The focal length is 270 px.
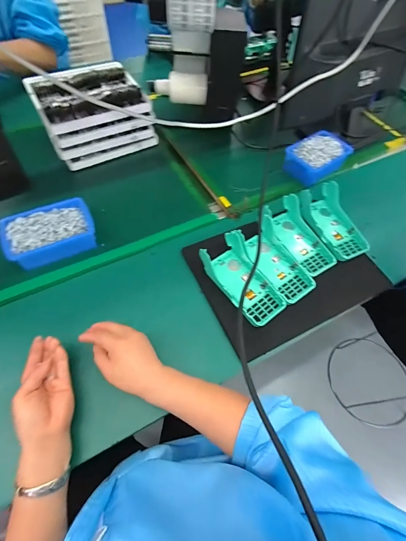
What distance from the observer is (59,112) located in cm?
57.5

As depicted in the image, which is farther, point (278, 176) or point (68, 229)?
point (278, 176)

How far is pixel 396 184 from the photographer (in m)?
0.773

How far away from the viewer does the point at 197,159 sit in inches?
28.93

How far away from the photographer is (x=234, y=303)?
49.8 centimetres

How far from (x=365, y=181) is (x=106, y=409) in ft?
2.847

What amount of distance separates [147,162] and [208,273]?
1.177 ft

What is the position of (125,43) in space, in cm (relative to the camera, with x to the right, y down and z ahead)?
(-47.2, -137.8, 165.1)

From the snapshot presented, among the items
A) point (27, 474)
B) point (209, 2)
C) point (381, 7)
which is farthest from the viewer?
point (381, 7)

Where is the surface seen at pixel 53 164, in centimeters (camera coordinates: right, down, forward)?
(-34.6, -24.5, 62.9)

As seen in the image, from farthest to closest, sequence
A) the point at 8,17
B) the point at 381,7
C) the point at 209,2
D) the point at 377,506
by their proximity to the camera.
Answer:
the point at 8,17
the point at 381,7
the point at 209,2
the point at 377,506

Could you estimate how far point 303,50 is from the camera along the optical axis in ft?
1.768

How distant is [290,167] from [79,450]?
68.8 centimetres

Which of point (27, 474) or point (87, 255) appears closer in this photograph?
point (27, 474)

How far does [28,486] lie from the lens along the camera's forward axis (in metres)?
0.326

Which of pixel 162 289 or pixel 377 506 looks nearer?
pixel 377 506

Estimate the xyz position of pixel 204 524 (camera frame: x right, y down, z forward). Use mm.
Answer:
(2, 237, 253)

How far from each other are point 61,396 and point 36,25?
0.995m

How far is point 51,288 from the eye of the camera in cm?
49.9

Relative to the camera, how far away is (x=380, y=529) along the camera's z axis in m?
0.212

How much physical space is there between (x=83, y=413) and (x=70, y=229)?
12.11 inches

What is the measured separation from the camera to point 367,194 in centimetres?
79.3

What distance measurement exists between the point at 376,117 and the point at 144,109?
638 mm
